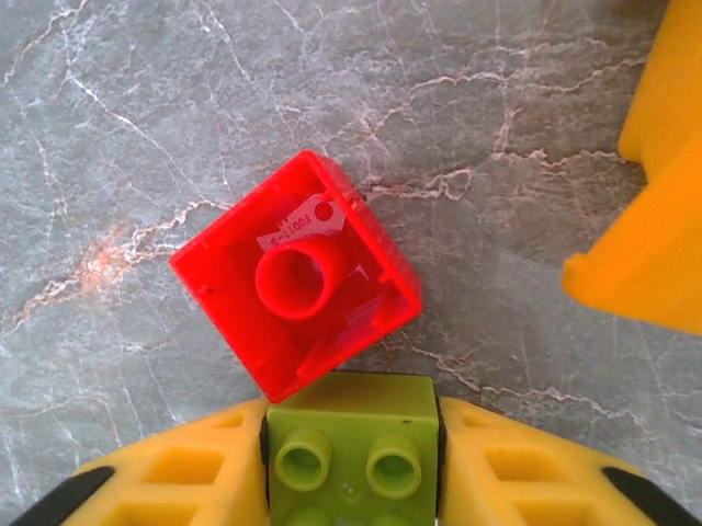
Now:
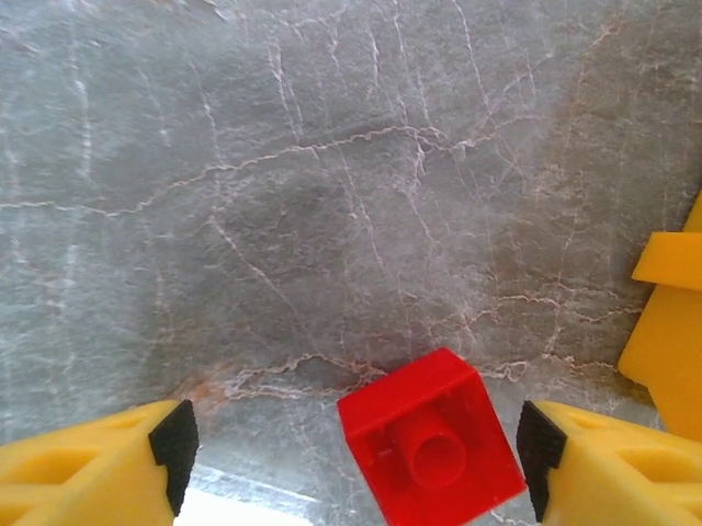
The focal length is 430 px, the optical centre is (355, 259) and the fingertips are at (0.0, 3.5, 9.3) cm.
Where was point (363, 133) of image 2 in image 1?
out of view
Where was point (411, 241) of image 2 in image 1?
[278, 41]
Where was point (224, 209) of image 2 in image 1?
[77, 60]
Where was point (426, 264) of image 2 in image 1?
[302, 65]
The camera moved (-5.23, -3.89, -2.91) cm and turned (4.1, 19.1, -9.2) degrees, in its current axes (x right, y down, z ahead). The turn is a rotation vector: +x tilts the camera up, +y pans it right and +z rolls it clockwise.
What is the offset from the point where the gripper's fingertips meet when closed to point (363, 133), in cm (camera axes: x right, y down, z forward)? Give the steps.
In image 1: out of view, so can't triangulate
Depth by eye ≈ 10.8 cm
Right of the camera = (x − centre x) × depth ÷ focal length = (363 − 355) × 10.8 ÷ 430 = 0.2 cm
Down from the camera = (y − centre y) × depth ÷ focal length = (133 − 259) × 10.8 ÷ 430 = -3.2 cm
From the fingertips = (right, down, depth) − fingertips = (0.2, -3.2, 10.8) − (0.0, 3.5, 9.3) = (0.2, -6.7, 1.5) cm
Between the fingers? no
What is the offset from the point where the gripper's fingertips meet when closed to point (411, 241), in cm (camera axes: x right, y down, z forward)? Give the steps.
In image 1: (278, 41)
Lens distortion: small
Without the rotation = (278, 41) rotated by (-4.1, -19.1, 9.2) degrees = (160, 35)
Parallax in x = 160 − 411 = -251 px
Pixels from centre = 160 − 355 = -195 px
Depth = (focal length × move right − pixels from centre × move ahead) ÷ parallax = (430 × (-5.23) − (-195) × (-2.91)) ÷ (-251) = (-2248.9 − 567.45) ÷ (-251) = -2816.35 ÷ (-251) = 11.2 cm
Right of the camera = (x − centre x) × depth ÷ focal length = (411 − 355) × 11.2 ÷ 430 = 1.5 cm
Down from the camera = (y − centre y) × depth ÷ focal length = (241 − 259) × 11.2 ÷ 430 = -0.5 cm
From the fingertips = (right, down, depth) − fingertips = (1.5, -0.5, 11.2) − (0.0, 3.5, 9.3) = (1.5, -4.0, 1.9) cm
Between the fingers? no
